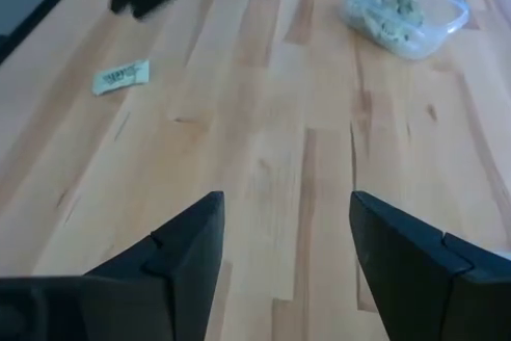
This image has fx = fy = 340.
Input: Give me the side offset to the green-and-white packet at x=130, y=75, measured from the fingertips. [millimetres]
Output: left by 142 mm
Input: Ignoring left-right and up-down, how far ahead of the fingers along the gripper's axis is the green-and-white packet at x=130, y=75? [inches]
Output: around 9.7 in
